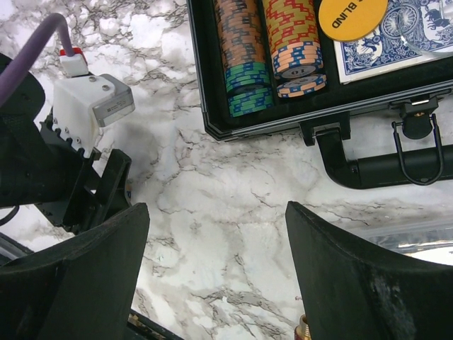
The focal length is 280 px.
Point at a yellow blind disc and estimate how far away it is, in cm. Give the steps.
Pixel: (350, 15)
Edge pixels: (318, 20), (381, 20)
Span in pixels = 381 - 318 = 63 px
Actual span ~ 4.4 cm
Distance = focal length * actual span / span in pixels = 280 * 4.4 / 63 = 19.6 cm
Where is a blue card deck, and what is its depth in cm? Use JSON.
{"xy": [403, 35], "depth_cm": 19.2}
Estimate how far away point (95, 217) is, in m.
0.27
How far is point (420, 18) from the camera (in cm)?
18.8
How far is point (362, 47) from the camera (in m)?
0.21
